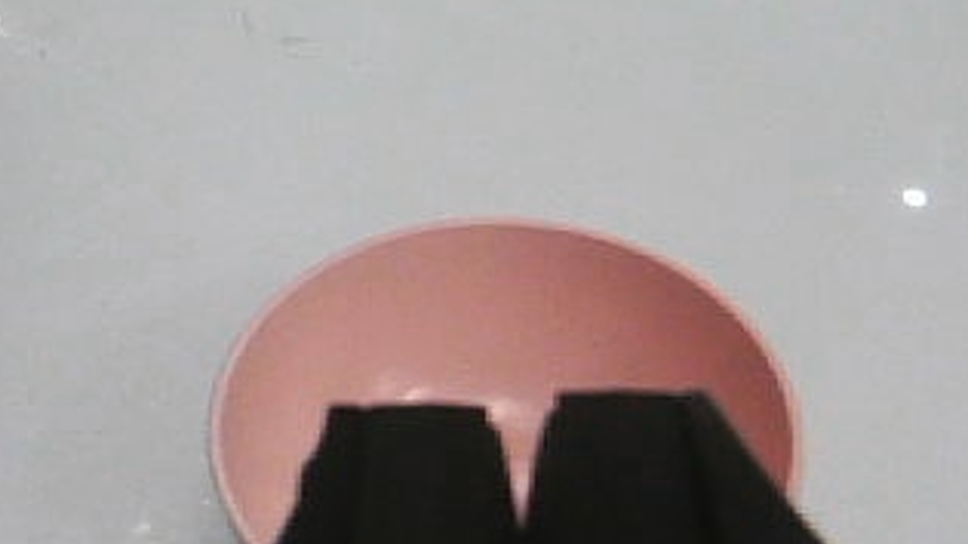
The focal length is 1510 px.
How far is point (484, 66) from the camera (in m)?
0.57
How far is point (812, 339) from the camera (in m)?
0.45
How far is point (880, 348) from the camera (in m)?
0.45
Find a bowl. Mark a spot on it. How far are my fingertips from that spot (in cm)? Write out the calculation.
Where the fingertips would meet: pixel (524, 515), depth: about 11.7 cm
Bowl: pixel (499, 318), depth: about 40.6 cm
Ahead = object depth - fingertip depth = 40.6 - 11.7 = 28.9 cm
Right of the fingertips: about 0.1 cm
Down from the fingertips: about 2.7 cm
Distance = sqrt(ahead^2 + right^2 + down^2) = sqrt(28.9^2 + 0.1^2 + 2.7^2) = 29.0 cm
